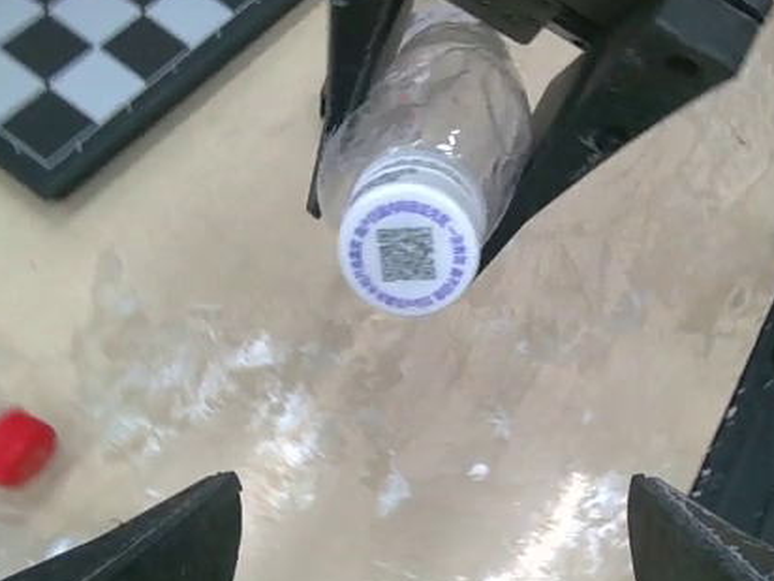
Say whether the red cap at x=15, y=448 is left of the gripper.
yes
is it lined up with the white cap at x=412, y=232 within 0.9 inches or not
no
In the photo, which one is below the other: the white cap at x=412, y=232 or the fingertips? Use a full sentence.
The fingertips appear below the white cap at x=412, y=232 in the photo.
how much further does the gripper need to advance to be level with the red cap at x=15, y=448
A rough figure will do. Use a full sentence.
The fingertips would draw even with the red cap at x=15, y=448 after a forward move of 4 inches.
